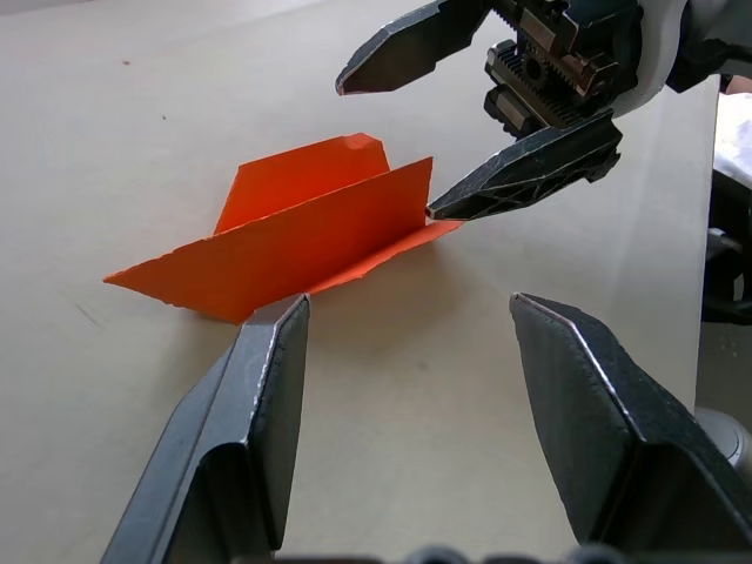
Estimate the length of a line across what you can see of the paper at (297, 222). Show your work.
Physical size ≈ 11.0 cm
Opposite edges: (126, 287), (430, 172)
Size in pixels = √((430 - 126)² + (287 - 172)²) = 325 px
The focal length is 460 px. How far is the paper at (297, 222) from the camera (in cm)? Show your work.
Distance from the camera = focal length · physical size / size in pixels = 460 · 11.0 / 325 = 15.6 cm
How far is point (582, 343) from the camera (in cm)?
7.3
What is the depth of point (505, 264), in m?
0.24
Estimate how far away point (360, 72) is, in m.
0.19
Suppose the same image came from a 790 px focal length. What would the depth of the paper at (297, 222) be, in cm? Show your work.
Distance from the camera = focal length · physical size / size in pixels = 790 · 11.0 / 325 = 26.7 cm
